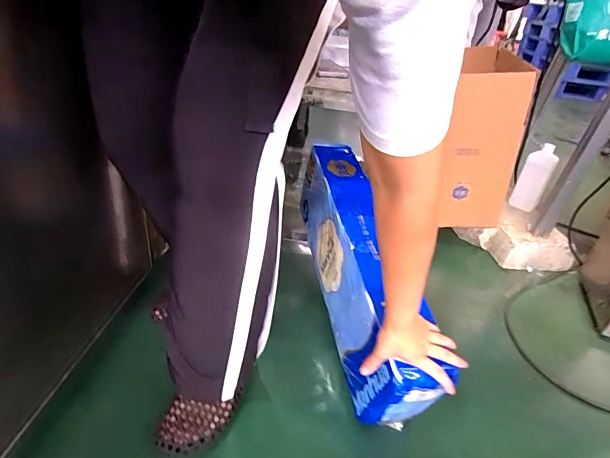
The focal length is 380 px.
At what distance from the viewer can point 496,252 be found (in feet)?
3.834

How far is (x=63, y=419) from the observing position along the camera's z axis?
0.624m

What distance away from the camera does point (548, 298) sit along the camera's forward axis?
1.092m

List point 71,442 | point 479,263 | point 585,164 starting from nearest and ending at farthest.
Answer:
point 71,442
point 585,164
point 479,263

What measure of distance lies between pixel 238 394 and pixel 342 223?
1.235 ft

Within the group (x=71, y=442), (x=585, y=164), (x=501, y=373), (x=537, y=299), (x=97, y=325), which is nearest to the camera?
(x=71, y=442)

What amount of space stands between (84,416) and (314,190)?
0.632 metres

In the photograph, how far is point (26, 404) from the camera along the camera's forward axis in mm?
538

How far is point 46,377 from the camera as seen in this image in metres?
0.576

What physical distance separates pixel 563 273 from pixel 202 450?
1.108 m

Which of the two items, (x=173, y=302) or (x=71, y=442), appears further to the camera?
(x=71, y=442)

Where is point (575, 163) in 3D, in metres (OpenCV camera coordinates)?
(0.717, -0.173, 1.010)

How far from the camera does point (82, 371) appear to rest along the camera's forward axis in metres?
0.674

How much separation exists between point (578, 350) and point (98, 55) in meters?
1.177

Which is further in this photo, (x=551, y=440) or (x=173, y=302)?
(x=551, y=440)

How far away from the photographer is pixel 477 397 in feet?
2.786

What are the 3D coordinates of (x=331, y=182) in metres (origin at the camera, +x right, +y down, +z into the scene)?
(0.059, -0.105, 0.854)

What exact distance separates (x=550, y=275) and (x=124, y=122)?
120.1 centimetres

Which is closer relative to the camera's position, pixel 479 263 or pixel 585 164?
pixel 585 164

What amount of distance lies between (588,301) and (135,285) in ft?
3.821

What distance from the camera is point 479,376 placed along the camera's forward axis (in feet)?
2.894

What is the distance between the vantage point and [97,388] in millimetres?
672

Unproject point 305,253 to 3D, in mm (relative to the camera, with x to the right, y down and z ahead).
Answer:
(2, 69, 1066)
